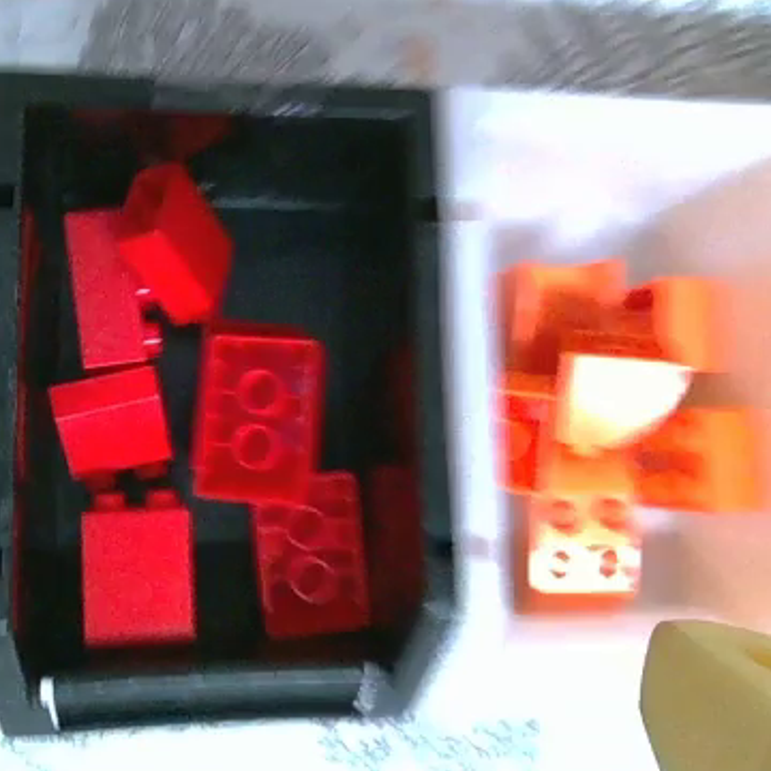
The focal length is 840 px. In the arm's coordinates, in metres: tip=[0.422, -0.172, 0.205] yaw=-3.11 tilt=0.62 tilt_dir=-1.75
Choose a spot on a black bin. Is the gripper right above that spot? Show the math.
Black bin: pixel (322, 187)
Going straight down, the gripper lands at: (197, 556)
Error right in the image: about 0.042 m
Error up in the image: about 0.119 m
Image right, in the arm's axes = (cos(yaw), sin(yaw)) = (cos(-3.11), sin(-3.11)) = (-1.000, -0.032)
Image up, in the arm's axes = (-sin(yaw), cos(yaw)) = (0.032, -1.000)
Move = error right * image right + error up * image up = 0.042 * (-1.000, -0.032) + 0.119 * (0.032, -1.000) = (-0.038, -0.120) m
Target = tip + move = (0.422, -0.172) + (-0.038, -0.120) = (0.384, -0.292) m
Length of the move = sqrt((-0.038)^2 + (-0.120)^2) = 0.126 m
Lined up (within 0.02 m)? 0.126 >= 0.02, so no
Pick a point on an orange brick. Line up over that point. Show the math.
Orange brick: pixel (697, 465)
Going straight down, the gripper lands at: (197, 556)
Error right in the image: about 0.155 m
Error up in the image: about 0.025 m
Image right, in the arm's axes = (cos(yaw), sin(yaw)) = (cos(-3.11), sin(-3.11)) = (-1.000, -0.032)
Image up, in the arm's axes = (-sin(yaw), cos(yaw)) = (0.032, -1.000)
Move = error right * image right + error up * image up = 0.155 * (-1.000, -0.032) + 0.025 * (0.032, -1.000) = (-0.154, -0.030) m
Target = tip + move = (0.422, -0.172) + (-0.154, -0.030) = (0.268, -0.202) m
Length of the move = sqrt((-0.154)^2 + (-0.030)^2) = 0.157 m
Lined up to begin with (within 0.02 m)? 0.157 >= 0.02, so no
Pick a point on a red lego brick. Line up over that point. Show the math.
Red lego brick: pixel (174, 240)
Going straight down, the gripper lands at: (197, 556)
Error right in the image: about -0.007 m
Error up in the image: about 0.091 m
Image right, in the arm's axes = (cos(yaw), sin(yaw)) = (cos(-3.11), sin(-3.11)) = (-1.000, -0.032)
Image up, in the arm's axes = (-sin(yaw), cos(yaw)) = (0.032, -1.000)
Move = error right * image right + error up * image up = -0.007 * (-1.000, -0.032) + 0.091 * (0.032, -1.000) = (0.010, -0.091) m
Target = tip + move = (0.422, -0.172) + (0.010, -0.091) = (0.432, -0.263) m
Length of the move = sqrt(0.010^2 + (-0.091)^2) = 0.092 m
Lined up to begin with (within 0.02 m)? 0.092 >= 0.02, so no
